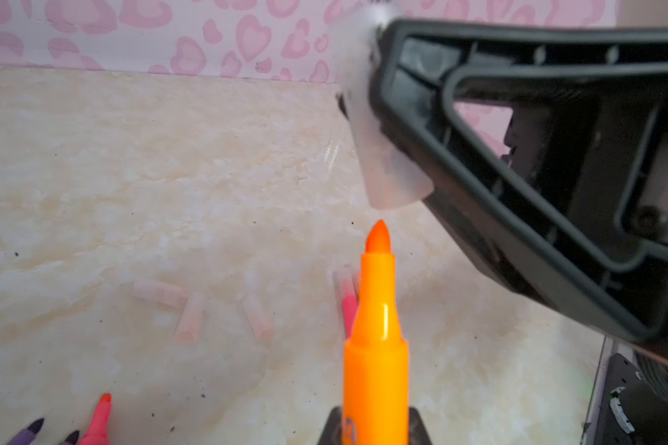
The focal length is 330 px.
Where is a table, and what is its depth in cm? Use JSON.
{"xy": [65, 173], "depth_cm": 31.7}
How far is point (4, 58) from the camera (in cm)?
40.5
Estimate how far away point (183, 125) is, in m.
0.439
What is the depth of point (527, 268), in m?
0.077
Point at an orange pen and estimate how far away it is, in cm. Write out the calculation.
Location: (376, 351)
Edge pixels: (344, 376), (408, 377)
Apparent span = sqrt((408 - 344)**2 + (377 - 376)**2) = 64 px
True span ~ 1.4 cm
Distance = focal length * true span / apparent span = 330 * 1.4 / 64 = 7.2 cm
